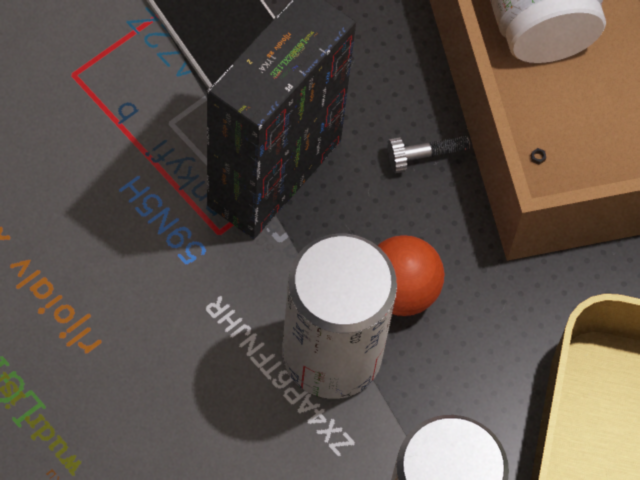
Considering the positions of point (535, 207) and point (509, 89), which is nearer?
point (535, 207)

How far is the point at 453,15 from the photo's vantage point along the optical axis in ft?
4.57

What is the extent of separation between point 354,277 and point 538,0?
0.891 ft

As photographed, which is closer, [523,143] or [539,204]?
[539,204]

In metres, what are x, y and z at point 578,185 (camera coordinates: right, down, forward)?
(0.178, -0.038, 1.396)

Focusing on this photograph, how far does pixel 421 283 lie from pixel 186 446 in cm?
18.5

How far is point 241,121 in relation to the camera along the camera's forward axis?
4.047 feet

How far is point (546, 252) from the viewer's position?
1376 millimetres

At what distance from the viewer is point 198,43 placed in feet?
4.67

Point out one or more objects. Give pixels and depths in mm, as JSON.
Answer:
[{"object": "box", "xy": [277, 113], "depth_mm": 1236}, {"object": "can", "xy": [337, 315], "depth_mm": 1217}]

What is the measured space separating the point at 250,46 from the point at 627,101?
316 mm

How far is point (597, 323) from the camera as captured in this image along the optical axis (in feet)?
4.39

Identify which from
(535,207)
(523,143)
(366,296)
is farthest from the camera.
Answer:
(523,143)

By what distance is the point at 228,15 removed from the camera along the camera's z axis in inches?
56.43

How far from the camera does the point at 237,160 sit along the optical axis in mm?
1284

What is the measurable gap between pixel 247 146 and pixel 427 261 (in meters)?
0.15

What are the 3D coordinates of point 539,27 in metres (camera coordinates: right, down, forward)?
(0.150, -0.145, 1.381)

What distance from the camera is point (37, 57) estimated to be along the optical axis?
1421mm
